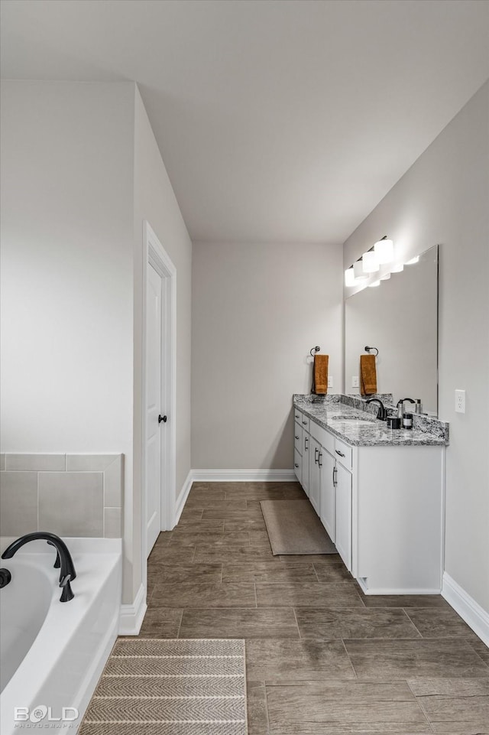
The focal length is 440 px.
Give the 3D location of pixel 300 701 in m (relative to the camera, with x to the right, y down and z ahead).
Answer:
(0.21, 1.27, 1.66)

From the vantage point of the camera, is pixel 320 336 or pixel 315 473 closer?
pixel 315 473

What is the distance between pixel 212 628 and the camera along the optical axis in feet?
7.00

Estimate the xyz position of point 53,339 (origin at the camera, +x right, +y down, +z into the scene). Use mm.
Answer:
(-903, -134, 2070)

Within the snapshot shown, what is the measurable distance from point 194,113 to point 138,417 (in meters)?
1.66

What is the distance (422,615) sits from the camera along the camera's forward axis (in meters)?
2.24

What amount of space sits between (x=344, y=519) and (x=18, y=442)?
1.86 metres

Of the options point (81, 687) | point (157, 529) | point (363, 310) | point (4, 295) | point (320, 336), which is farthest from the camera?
point (320, 336)

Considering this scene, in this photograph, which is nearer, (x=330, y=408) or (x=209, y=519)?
(x=209, y=519)

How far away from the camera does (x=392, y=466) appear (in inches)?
96.5

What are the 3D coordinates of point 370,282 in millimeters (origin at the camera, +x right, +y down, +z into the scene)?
(1118, -754, 3887)

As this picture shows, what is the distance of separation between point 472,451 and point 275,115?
6.74 ft

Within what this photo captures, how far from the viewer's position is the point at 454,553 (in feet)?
7.66

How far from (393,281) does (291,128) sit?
134 cm

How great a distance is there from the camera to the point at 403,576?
2449 mm

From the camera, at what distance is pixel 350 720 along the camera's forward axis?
157 centimetres

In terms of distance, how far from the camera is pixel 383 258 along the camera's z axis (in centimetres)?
334

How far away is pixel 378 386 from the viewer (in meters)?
3.60

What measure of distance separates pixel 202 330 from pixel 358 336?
164 centimetres

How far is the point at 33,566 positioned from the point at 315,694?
128cm

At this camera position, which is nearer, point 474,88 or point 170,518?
point 474,88

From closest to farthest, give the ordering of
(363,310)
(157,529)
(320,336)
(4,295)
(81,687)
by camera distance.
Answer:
(81,687), (4,295), (157,529), (363,310), (320,336)

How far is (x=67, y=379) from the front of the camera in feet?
6.79
